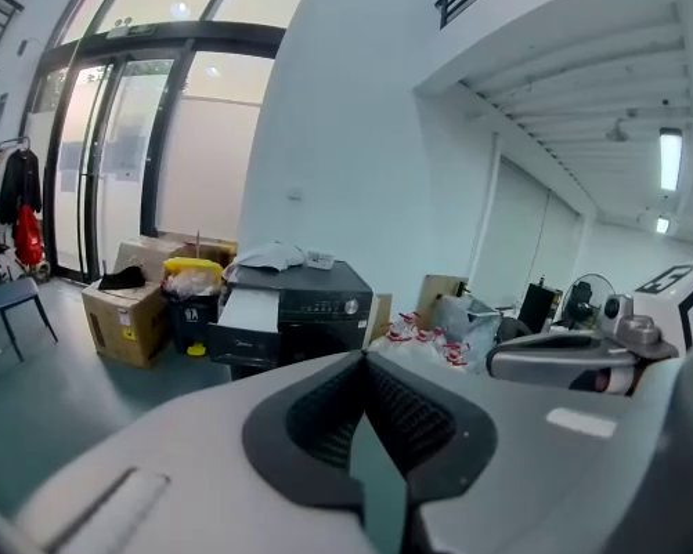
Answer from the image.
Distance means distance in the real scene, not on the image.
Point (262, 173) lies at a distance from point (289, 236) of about 50 cm.
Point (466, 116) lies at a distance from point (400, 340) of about 218 cm.
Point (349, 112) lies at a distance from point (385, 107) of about 32 cm.
